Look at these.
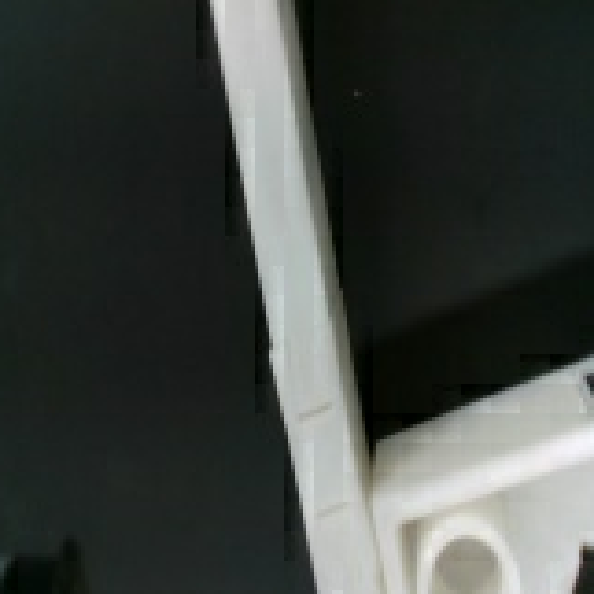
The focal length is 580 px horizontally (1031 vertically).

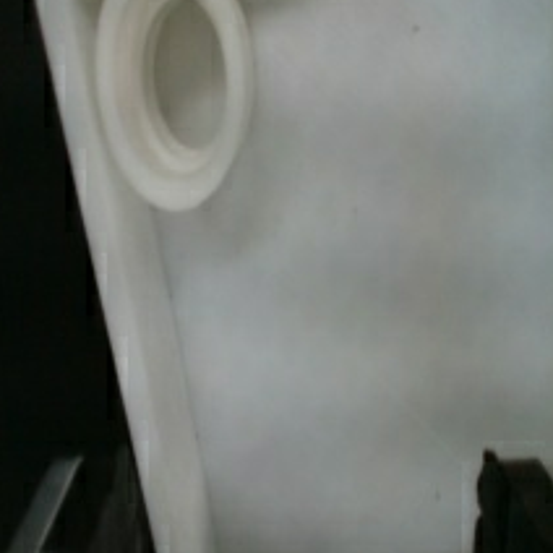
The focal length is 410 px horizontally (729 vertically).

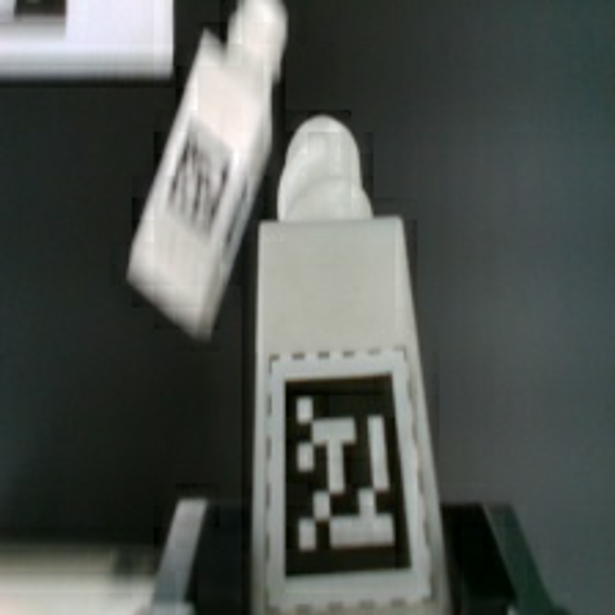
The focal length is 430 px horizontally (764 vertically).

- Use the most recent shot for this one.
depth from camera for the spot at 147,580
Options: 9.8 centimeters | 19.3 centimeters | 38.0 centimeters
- 19.3 centimeters
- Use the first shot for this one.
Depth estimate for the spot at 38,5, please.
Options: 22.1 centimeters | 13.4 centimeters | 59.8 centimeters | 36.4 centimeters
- 22.1 centimeters
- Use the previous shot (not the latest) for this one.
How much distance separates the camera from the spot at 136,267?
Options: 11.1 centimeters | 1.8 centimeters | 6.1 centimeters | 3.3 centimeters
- 11.1 centimeters
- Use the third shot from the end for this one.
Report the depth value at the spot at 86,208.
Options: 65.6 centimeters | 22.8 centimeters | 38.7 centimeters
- 22.8 centimeters
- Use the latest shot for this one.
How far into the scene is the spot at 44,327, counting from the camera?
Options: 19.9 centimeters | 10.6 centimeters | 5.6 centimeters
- 19.9 centimeters
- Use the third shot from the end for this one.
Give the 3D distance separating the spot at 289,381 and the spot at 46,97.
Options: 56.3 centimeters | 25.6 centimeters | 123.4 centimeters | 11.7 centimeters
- 11.7 centimeters
